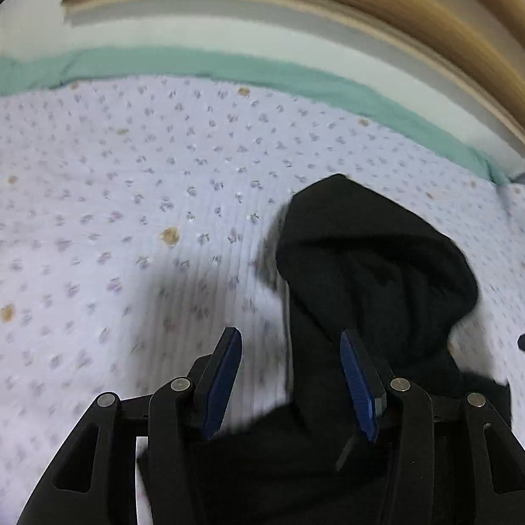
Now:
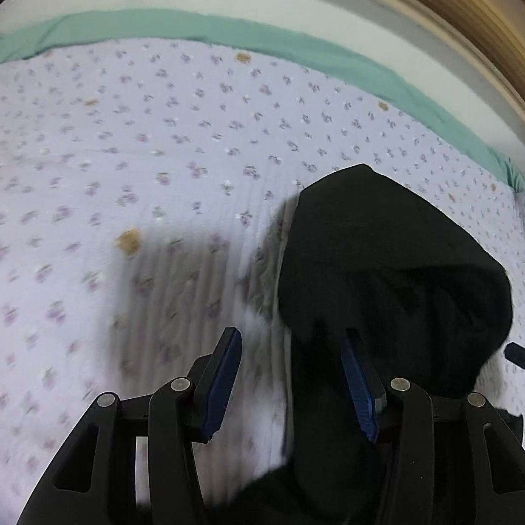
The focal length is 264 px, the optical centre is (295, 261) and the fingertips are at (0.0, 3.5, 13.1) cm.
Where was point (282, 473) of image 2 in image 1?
[285, 410]
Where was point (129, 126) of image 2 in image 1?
[159, 151]
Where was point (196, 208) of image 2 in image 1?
[217, 212]
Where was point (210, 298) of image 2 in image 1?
[230, 275]
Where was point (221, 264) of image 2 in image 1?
[237, 251]
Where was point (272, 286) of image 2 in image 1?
[274, 266]
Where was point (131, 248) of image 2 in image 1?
[172, 240]
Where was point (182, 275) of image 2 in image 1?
[210, 259]
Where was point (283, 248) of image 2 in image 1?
[282, 239]
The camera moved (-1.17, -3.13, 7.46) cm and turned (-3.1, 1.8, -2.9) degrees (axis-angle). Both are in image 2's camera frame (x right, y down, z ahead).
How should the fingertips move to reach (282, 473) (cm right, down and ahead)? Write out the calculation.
Same point in image 1: (285, 410)
Lens distortion: too large to triangulate
Depth ≈ 14.5 cm
Right of the camera ≈ -1.0 cm
Down from the camera ≈ 15.4 cm
From the fingertips = (right, down, depth) − fingertips = (-1.0, 15.4, 14.5) − (0.0, 3.5, 13.1) = (-1.0, 11.9, 1.4) cm
Would closing now pinch that exact spot? no
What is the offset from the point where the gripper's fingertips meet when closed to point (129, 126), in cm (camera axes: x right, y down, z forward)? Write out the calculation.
Same point in image 1: (159, 151)
Lens distortion: too large to triangulate
Depth ≈ 19.9 cm
Right of the camera ≈ -16.6 cm
Down from the camera ≈ -13.5 cm
From the fingertips = (right, down, depth) − fingertips = (-16.6, -13.5, 19.9) − (0.0, 3.5, 13.1) = (-16.6, -17.0, 6.8) cm
Would closing now pinch that exact spot? no
